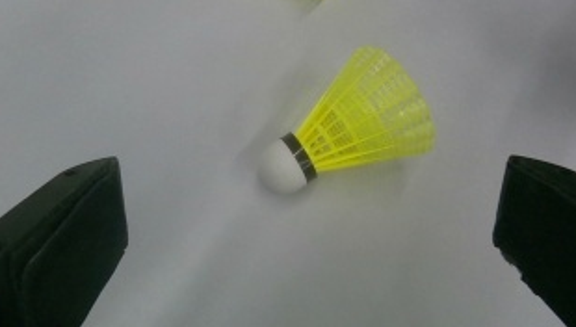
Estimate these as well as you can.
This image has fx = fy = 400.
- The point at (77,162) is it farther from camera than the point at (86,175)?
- Yep
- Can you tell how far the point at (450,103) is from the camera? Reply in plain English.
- The depth is 264 millimetres.
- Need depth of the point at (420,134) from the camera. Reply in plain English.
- That's 189 millimetres.
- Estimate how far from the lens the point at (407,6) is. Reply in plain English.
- Estimated at 288 millimetres.
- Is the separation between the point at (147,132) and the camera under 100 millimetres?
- Nope
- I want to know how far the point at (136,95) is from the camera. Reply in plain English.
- 213 millimetres or so.
